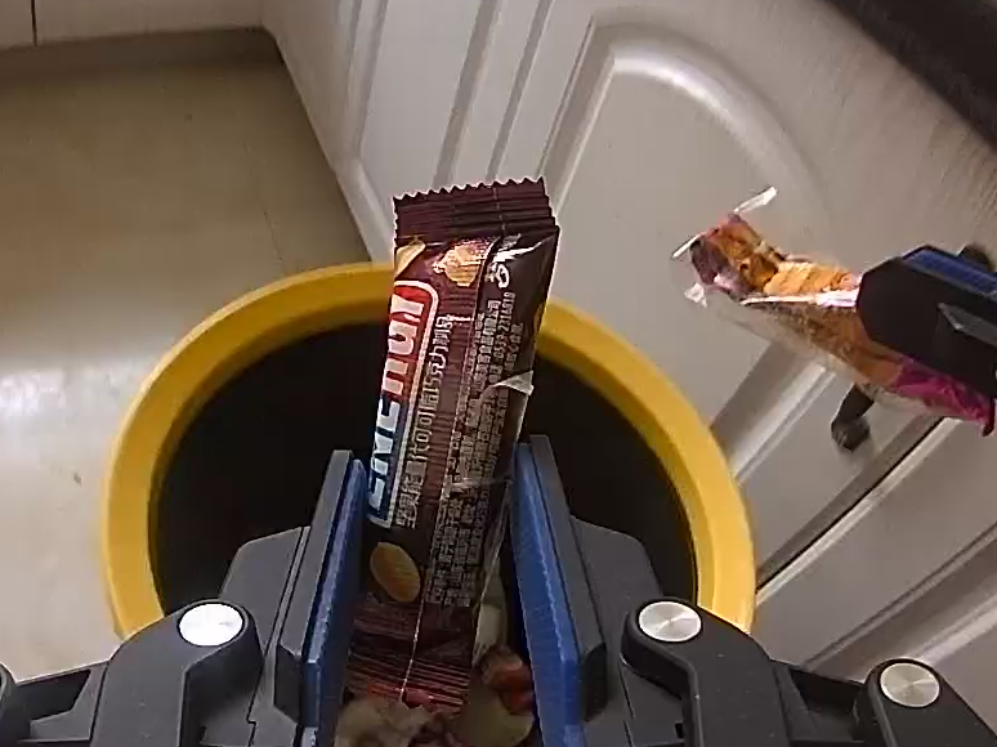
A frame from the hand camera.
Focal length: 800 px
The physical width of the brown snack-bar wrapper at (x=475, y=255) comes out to 19 millimetres.
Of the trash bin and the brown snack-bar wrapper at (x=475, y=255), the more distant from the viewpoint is the trash bin.
